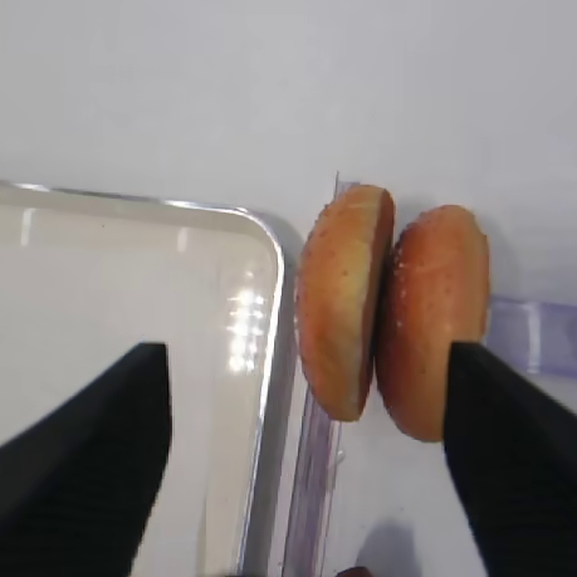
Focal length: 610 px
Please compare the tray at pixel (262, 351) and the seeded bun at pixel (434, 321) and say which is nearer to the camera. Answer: It looks like the seeded bun is nearer.
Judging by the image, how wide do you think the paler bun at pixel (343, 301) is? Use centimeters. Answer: Maybe 2.8 cm.
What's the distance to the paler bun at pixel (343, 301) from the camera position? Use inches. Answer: I'd say 7.8 in.
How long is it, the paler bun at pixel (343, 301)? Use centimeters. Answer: It measures roughly 8.3 cm.
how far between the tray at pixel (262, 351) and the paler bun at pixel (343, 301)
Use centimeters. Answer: It comes to 12.2 cm.
